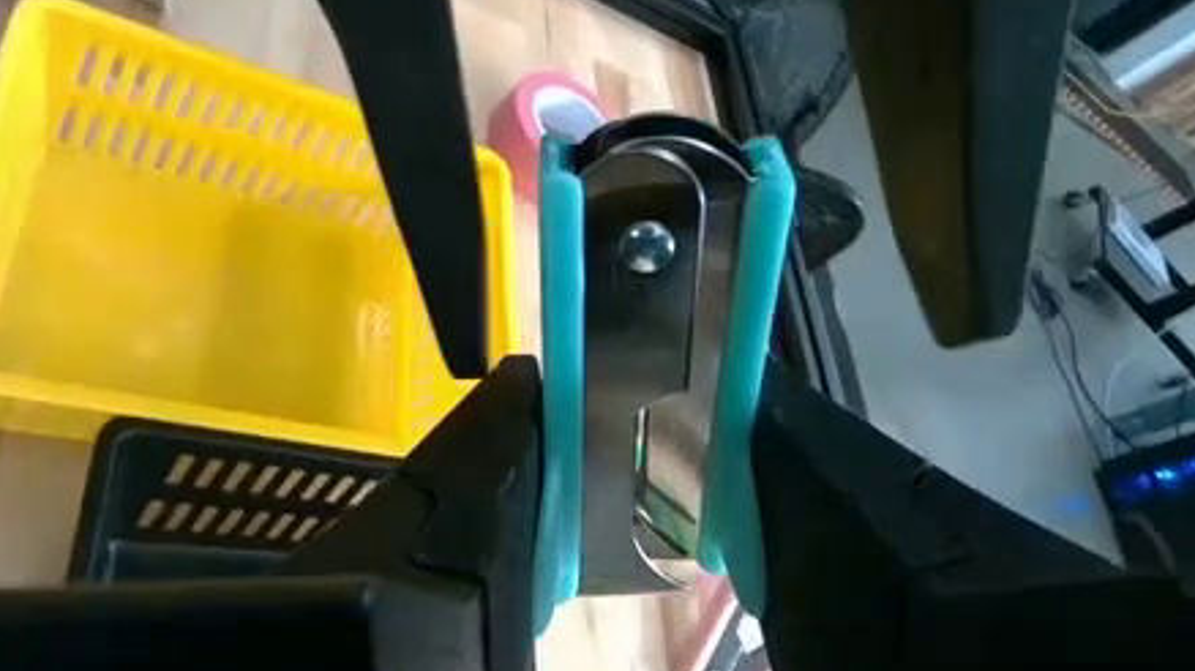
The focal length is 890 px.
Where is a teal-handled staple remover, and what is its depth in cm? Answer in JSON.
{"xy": [661, 197], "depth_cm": 8.2}
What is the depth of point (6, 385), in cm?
18.1
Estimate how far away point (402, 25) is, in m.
0.08
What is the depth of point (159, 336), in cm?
26.7
